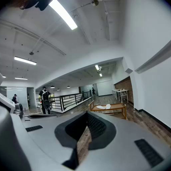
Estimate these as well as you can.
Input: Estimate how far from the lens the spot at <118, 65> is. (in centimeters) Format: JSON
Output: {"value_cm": 293.1}
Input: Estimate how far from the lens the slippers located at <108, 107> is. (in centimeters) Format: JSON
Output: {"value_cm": 93.3}
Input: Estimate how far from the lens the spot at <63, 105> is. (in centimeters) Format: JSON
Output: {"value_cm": 279.2}
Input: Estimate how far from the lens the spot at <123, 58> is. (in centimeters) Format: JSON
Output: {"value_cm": 150.6}
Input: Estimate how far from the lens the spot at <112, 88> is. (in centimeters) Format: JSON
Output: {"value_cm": 567.0}
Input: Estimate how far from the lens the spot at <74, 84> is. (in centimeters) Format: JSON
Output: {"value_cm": 586.3}
